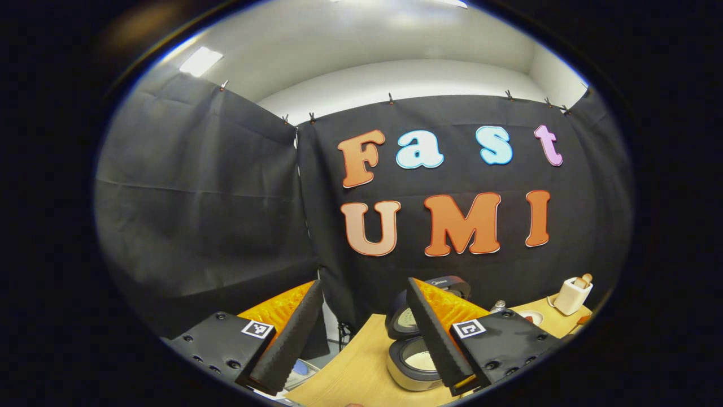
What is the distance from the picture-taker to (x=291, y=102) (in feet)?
4.094

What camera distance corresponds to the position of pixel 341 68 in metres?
1.222

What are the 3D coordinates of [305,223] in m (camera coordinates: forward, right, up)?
(1.060, -0.345, -0.122)

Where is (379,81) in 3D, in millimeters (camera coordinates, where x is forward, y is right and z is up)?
(980, 123, 988)

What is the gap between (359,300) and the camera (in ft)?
3.337

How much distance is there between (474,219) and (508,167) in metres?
0.356

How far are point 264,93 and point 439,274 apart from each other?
8.337ft

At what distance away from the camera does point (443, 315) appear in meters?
0.084

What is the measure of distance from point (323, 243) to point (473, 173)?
930 millimetres

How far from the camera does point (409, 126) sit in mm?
872

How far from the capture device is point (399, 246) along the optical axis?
848mm

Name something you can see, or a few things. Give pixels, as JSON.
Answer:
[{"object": "rice cooker", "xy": [408, 376]}]

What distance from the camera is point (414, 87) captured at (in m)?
0.892

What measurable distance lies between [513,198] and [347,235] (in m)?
0.909

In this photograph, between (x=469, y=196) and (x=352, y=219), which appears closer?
(x=469, y=196)

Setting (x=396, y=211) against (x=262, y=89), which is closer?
(x=396, y=211)

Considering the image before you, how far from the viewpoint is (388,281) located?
0.877 meters

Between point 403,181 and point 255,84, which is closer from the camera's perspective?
point 403,181
